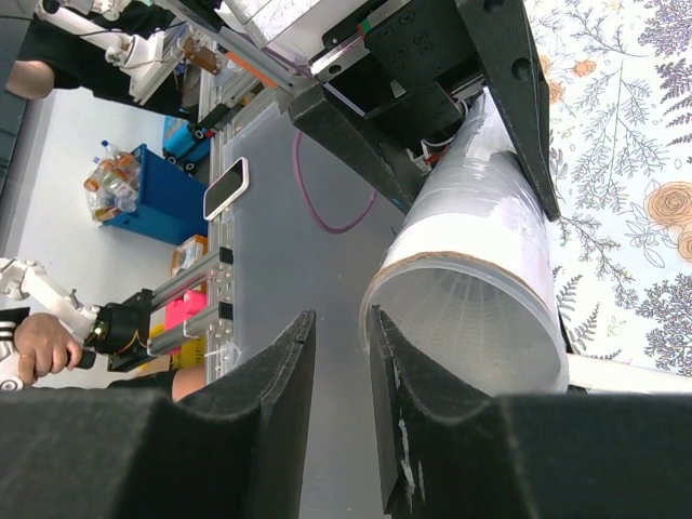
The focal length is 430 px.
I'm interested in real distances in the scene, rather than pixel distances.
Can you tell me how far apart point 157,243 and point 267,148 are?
180.8 centimetres

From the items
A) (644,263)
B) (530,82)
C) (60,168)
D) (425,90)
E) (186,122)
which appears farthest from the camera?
(186,122)

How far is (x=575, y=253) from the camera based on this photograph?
393 millimetres

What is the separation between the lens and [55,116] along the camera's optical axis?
85.36 inches

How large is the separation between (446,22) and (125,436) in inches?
7.65

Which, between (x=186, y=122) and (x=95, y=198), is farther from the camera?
(x=186, y=122)

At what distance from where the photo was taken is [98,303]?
205.1 centimetres

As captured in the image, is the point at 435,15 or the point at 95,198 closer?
the point at 435,15

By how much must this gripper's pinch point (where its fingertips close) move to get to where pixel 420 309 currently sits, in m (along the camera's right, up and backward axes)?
(0.028, 0.003, -0.004)

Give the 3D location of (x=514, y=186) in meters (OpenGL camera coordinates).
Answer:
(0.073, 0.034, -0.184)

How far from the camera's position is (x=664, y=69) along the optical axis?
382 mm

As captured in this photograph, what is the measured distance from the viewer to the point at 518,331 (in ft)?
0.452

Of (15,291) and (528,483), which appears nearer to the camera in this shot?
(528,483)

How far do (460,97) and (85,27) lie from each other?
1.243m

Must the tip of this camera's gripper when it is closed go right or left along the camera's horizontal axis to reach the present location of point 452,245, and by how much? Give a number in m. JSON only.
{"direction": "right", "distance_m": 0.033}

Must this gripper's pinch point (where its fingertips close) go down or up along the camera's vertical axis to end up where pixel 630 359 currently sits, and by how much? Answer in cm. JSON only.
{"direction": "down", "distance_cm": 5.9}

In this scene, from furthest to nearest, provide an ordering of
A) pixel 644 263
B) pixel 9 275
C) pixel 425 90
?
pixel 9 275, pixel 644 263, pixel 425 90

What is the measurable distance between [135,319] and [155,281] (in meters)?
1.525

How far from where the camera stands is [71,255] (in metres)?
2.024

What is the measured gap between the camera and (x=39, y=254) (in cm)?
192.4

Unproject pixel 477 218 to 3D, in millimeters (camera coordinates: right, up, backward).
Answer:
(44, 15, -143)

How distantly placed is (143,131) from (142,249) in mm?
766

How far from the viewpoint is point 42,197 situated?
6.593 feet

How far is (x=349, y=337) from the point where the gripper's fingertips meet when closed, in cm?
40.9

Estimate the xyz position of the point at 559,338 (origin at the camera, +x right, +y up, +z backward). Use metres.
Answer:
(0.062, -0.022, -0.123)

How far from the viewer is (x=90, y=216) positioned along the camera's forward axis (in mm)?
2142

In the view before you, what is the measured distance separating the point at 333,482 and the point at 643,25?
23.16 inches
